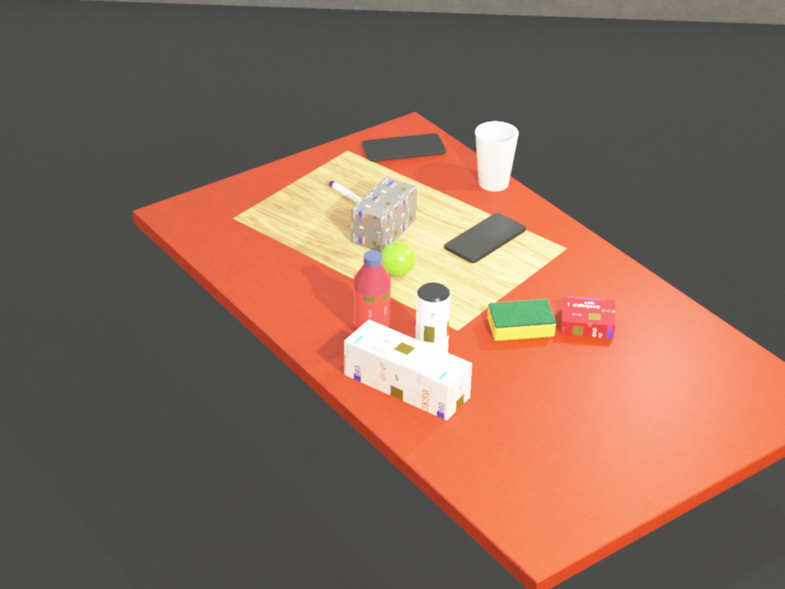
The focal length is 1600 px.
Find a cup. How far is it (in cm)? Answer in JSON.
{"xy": [495, 154], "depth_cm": 297.8}
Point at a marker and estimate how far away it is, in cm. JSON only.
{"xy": [344, 191], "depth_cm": 300.6}
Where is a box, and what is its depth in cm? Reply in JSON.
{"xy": [588, 317], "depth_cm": 266.7}
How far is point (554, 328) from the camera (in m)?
2.659
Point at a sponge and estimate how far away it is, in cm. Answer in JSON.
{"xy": [521, 319], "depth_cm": 265.4}
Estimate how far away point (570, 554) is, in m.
2.259
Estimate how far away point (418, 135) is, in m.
3.184
